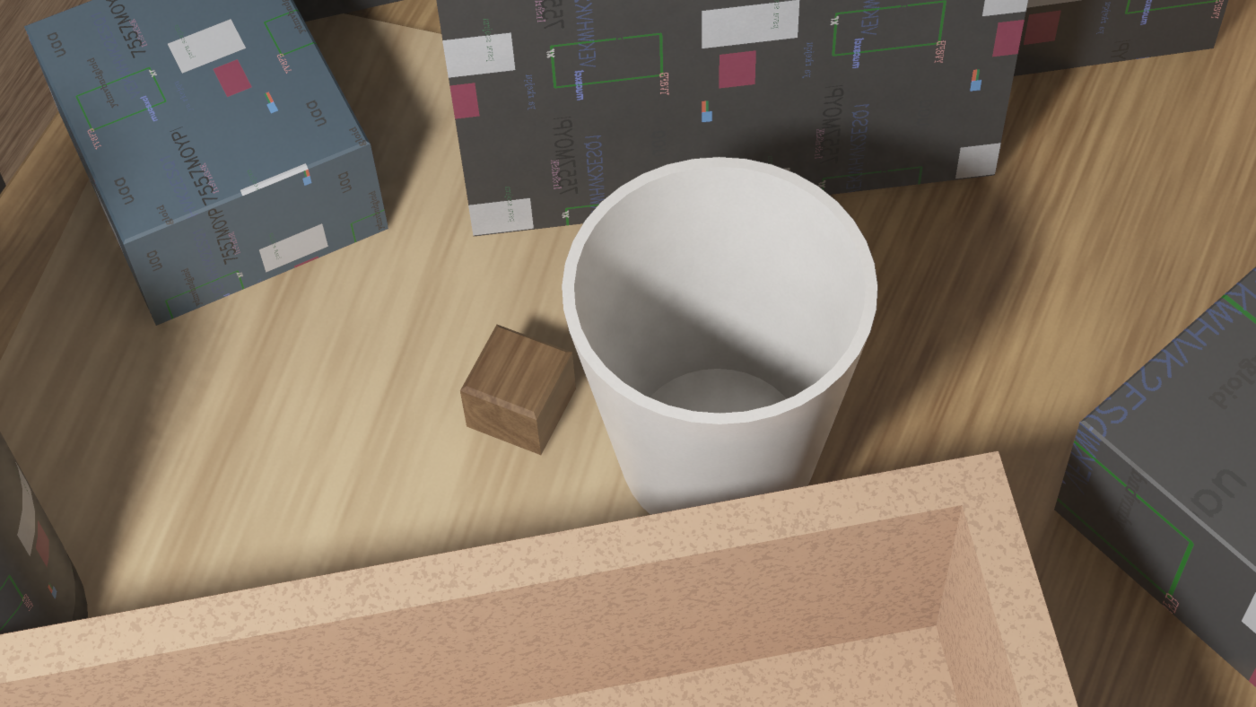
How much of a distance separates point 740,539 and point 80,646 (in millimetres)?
159

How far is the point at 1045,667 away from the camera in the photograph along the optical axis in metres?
0.532

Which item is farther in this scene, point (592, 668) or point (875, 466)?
point (875, 466)

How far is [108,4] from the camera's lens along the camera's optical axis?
67.6 centimetres

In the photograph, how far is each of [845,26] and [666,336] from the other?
0.322ft

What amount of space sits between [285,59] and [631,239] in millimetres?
132

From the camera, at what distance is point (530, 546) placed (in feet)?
1.808

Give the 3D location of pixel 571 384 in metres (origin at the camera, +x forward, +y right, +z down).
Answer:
(0.649, -0.016, 0.009)

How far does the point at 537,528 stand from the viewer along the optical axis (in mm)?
635

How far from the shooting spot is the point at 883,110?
25.75 inches

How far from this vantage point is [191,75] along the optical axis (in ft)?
2.170

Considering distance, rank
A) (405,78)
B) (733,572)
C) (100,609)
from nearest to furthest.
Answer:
1. (733,572)
2. (100,609)
3. (405,78)

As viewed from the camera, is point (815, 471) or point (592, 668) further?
point (815, 471)

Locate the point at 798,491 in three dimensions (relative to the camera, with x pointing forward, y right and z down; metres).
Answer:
(0.557, 0.042, 0.034)

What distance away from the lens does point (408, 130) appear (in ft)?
2.314

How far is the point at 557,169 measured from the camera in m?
0.659

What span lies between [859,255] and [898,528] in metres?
0.070
